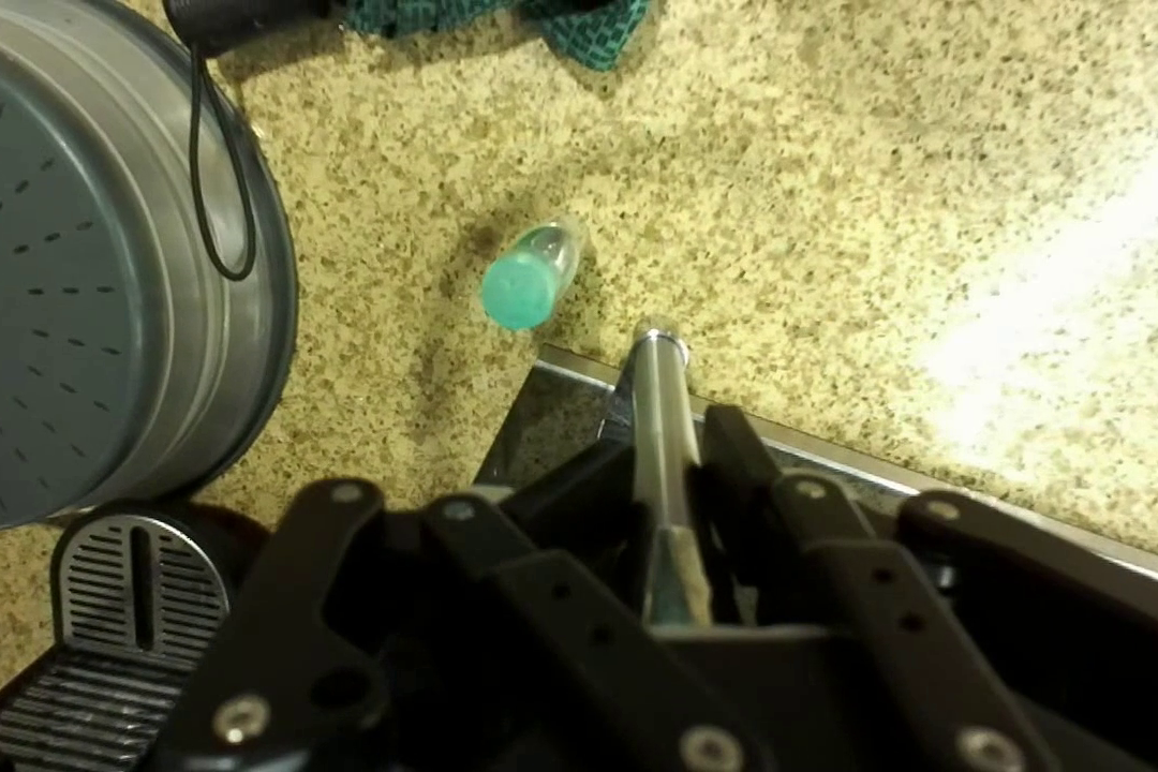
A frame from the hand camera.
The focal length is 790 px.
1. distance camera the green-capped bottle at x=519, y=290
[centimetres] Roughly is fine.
24cm.
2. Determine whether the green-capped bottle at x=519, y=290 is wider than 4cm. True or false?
false
